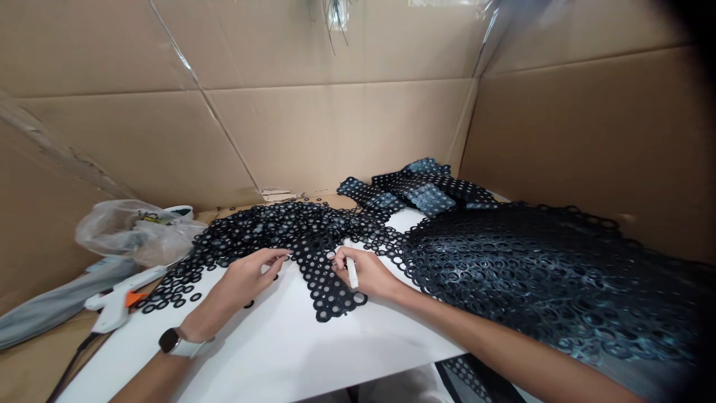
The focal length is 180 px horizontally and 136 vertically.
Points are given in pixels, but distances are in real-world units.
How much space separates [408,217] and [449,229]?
0.126 meters

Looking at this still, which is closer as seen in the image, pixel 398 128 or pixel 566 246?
pixel 566 246

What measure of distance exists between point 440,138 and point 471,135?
114mm

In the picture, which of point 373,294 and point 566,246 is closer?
point 373,294

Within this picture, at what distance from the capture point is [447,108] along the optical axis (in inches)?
21.98

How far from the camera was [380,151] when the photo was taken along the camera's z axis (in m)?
0.625

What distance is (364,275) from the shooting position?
0.294 metres

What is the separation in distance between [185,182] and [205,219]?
16.9 centimetres

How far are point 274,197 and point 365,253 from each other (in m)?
0.520

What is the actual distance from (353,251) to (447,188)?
14.93 inches

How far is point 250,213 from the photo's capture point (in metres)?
0.534

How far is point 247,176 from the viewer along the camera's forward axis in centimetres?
59.2

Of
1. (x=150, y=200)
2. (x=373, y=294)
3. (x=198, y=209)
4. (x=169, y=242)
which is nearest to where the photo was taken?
(x=373, y=294)

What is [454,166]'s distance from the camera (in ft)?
2.390

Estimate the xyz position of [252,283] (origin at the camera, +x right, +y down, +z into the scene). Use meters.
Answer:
(-0.160, 0.183, 0.292)

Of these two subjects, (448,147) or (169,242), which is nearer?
(169,242)

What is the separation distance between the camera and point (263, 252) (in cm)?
32.6

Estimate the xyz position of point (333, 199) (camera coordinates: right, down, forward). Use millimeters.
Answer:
(-62, 6, 664)

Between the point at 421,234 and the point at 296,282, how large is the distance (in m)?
0.329

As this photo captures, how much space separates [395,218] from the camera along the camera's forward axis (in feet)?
1.801

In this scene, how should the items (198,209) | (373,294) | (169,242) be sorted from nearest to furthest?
(373,294), (169,242), (198,209)

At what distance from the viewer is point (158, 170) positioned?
0.489 meters

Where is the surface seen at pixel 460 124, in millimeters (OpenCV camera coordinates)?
(371, -332, 605)
